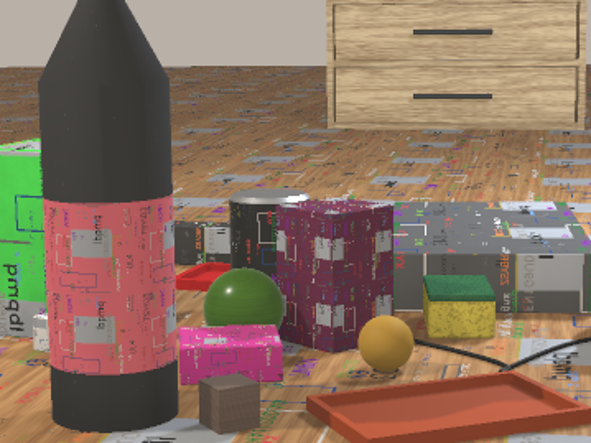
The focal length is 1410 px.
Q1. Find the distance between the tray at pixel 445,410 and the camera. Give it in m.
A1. 0.974

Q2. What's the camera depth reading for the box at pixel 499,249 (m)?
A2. 1.294

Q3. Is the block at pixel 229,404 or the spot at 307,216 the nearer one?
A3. block at pixel 229,404

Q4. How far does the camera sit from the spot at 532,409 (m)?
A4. 0.975

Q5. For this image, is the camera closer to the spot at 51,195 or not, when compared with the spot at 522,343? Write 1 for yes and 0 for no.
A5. 1

